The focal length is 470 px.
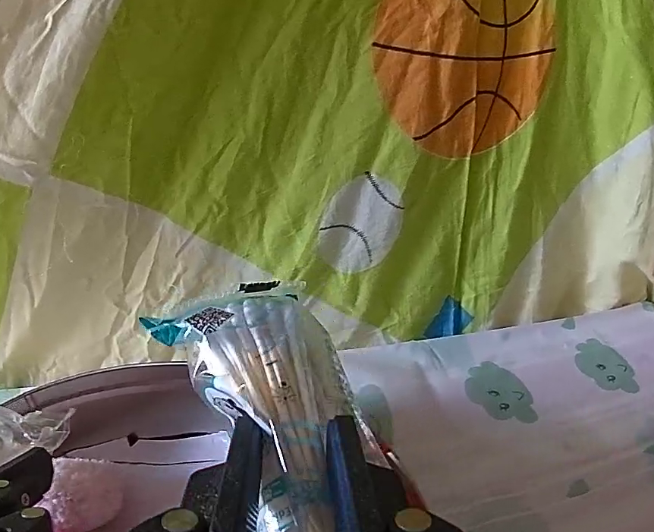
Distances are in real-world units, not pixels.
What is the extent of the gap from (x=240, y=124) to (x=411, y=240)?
0.143 meters

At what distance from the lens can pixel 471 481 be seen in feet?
0.742

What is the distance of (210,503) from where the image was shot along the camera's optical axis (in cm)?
8.1

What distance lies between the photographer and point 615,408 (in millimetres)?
255

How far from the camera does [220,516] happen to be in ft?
0.249

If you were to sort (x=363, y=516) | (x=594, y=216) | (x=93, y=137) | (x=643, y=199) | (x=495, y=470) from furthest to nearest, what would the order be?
(x=594, y=216)
(x=643, y=199)
(x=93, y=137)
(x=495, y=470)
(x=363, y=516)

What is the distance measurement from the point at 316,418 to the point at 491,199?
255 mm

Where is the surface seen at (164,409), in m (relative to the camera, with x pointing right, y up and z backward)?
(-0.095, -0.083, -0.252)

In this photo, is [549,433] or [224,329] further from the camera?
[549,433]

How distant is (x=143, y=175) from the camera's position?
29.3cm

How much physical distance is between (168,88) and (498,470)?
0.988 feet

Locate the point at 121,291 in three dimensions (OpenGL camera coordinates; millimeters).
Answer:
(-154, -17, -328)

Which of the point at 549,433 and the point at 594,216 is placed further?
the point at 594,216

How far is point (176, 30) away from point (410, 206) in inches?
7.58

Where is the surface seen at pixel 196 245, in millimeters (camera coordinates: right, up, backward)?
(-92, 15, -322)

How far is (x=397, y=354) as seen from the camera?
1.116 ft

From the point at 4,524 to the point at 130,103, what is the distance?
251 mm

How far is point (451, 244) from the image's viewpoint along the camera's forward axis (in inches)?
13.23

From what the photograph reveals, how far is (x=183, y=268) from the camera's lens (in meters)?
0.328

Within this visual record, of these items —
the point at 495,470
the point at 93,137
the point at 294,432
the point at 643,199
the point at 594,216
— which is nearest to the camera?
the point at 294,432

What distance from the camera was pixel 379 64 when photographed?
281mm

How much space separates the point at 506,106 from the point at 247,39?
17.8cm
